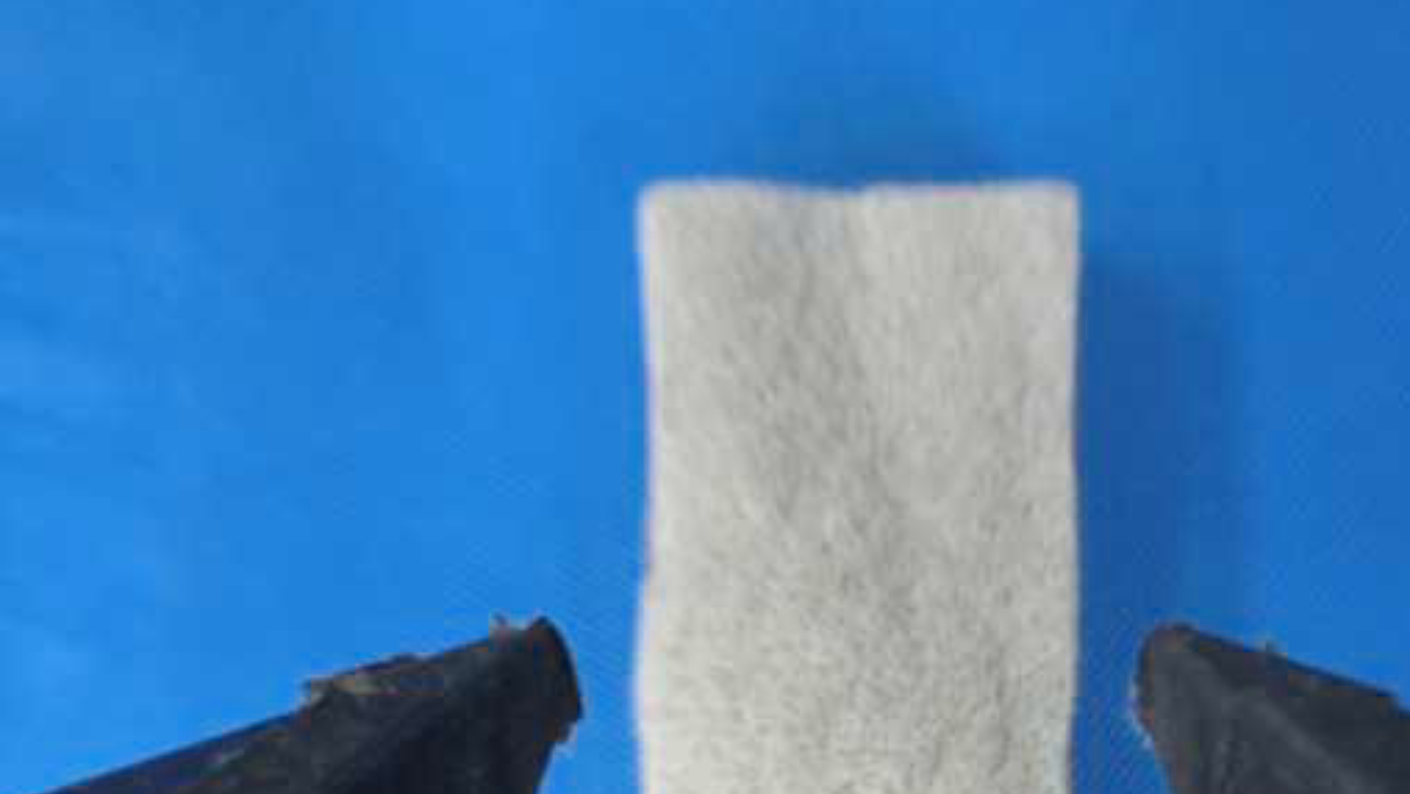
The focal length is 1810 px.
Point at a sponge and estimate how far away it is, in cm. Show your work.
Location: (856, 606)
Opposite edges: (639, 614), (1075, 614)
Size in pixels = 1075 - 639 = 436 px
True size ~ 5.8 cm
Depth = focal length * true size / size in pixels = 1810 * 5.8 / 436 = 24.1 cm
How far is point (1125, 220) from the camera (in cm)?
27.0
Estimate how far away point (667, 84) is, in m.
0.273
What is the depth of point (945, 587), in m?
0.239
